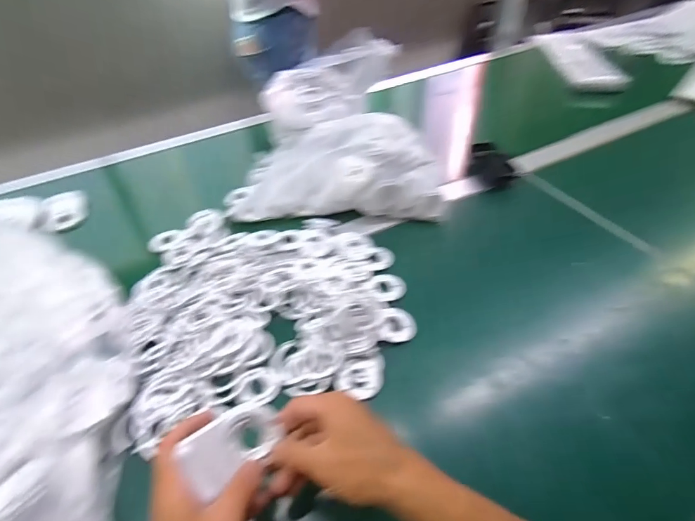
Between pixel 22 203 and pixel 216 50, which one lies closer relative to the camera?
pixel 22 203

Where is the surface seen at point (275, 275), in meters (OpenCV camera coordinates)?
(-0.098, 0.020, 0.522)

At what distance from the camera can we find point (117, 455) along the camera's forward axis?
0.384 m

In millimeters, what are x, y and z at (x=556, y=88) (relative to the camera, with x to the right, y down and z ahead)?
(543, -451, 1080)

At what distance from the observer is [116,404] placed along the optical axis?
394 millimetres

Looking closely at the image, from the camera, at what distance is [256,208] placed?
626 millimetres

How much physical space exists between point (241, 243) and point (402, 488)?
1.278 ft

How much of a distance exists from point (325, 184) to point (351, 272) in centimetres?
16.0

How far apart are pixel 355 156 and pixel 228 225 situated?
230 millimetres

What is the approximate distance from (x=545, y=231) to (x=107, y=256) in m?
1.771

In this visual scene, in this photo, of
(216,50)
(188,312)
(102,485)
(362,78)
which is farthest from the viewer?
(216,50)

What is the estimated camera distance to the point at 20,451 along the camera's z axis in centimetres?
34.3

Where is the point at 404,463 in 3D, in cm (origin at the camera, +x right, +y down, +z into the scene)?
(4.1, 15.0, 29.4)

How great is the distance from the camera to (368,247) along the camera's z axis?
1.873 ft

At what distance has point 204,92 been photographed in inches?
67.19

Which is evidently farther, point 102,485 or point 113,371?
point 113,371

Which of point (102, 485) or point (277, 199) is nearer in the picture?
point (102, 485)

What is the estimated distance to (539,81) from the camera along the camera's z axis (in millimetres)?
1116

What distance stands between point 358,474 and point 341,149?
0.439 metres

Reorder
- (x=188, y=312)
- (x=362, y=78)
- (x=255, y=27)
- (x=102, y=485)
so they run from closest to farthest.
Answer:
(x=102, y=485) → (x=188, y=312) → (x=362, y=78) → (x=255, y=27)

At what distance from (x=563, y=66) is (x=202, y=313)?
1.085 m

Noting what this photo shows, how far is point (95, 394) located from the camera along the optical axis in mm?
387

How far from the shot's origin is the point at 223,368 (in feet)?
1.424
